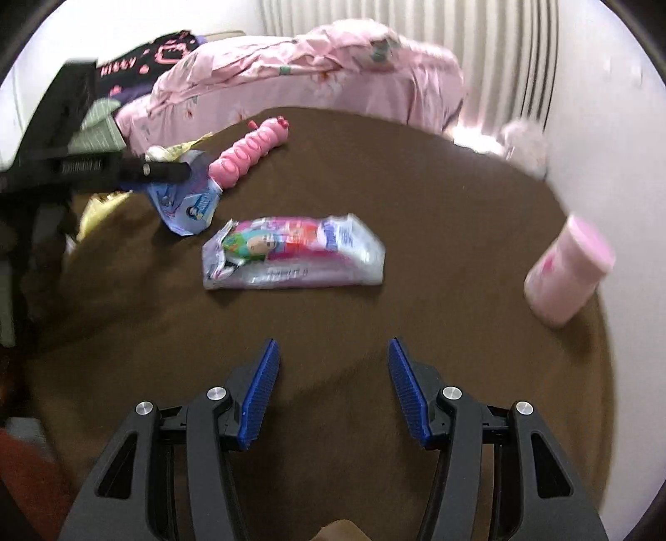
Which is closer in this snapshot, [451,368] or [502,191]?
[451,368]

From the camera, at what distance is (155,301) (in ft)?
0.457

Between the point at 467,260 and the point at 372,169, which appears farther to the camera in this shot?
the point at 372,169

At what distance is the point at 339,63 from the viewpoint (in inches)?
15.57

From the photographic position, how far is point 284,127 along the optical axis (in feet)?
0.867

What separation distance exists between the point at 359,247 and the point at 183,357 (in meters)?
0.118

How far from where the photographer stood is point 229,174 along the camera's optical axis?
204mm

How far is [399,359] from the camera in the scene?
0.329 ft

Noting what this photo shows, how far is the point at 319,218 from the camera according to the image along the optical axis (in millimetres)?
193

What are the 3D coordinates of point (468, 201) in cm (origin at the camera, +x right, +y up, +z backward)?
(13.4, 7.8, -22.3)

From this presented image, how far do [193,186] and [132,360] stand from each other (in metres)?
0.133

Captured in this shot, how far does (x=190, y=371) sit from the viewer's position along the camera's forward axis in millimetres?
114

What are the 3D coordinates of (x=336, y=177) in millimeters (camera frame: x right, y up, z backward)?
(3, 99, -235)

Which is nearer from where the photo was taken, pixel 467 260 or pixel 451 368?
pixel 451 368

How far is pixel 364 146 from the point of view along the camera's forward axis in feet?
0.949

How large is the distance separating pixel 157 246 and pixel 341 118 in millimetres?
346

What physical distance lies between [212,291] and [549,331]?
230 mm
